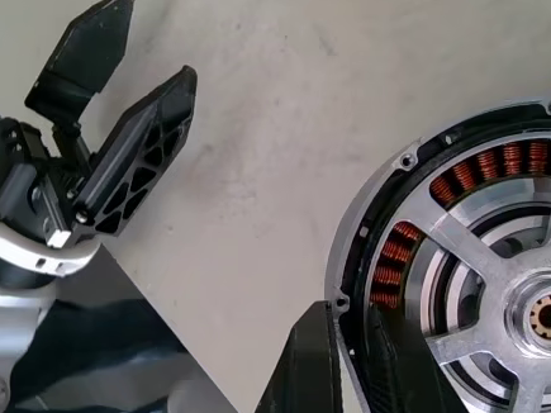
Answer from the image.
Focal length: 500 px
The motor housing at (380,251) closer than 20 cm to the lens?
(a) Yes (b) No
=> a
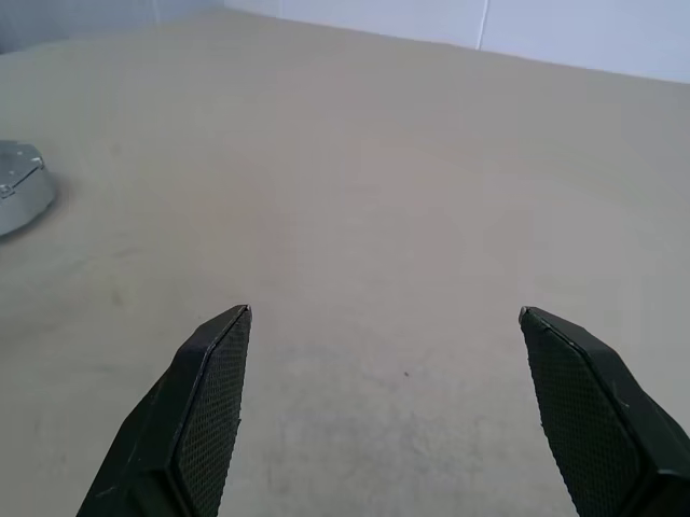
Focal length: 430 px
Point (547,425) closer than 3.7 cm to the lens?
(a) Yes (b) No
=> b
